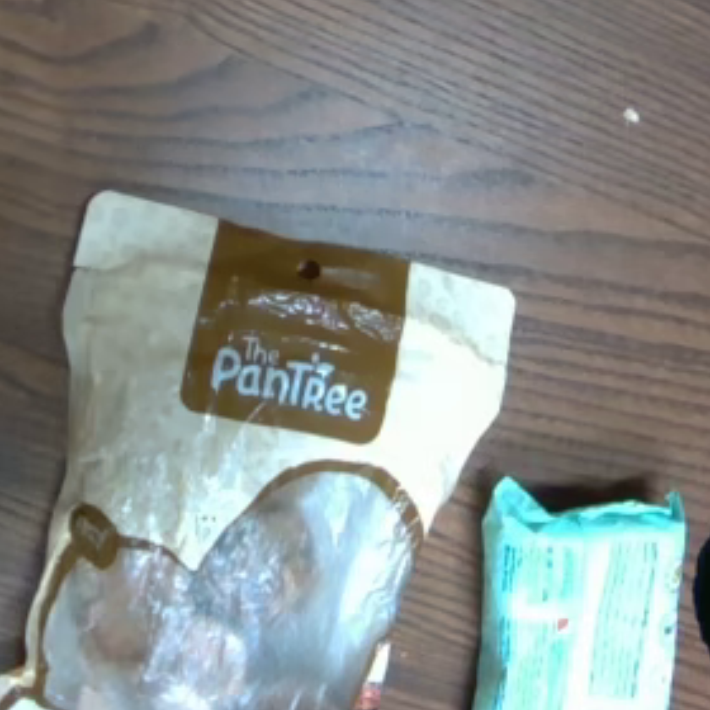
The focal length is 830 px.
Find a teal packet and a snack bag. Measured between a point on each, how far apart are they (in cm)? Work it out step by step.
Teal packet: pixel (581, 566), depth ≈ 28.8 cm
Snack bag: pixel (290, 363), depth ≈ 27.0 cm
Difference across the image ≈ 12.7 cm
Depth difference = 28.8 − 27.0 = 1.8 cm
Straight-line distance = √(difference across the image² + depth difference²) = √(12.7² + 1.8²) = 12.8 cm
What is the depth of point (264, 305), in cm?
27.2
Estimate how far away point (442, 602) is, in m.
0.315
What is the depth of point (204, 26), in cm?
28.8
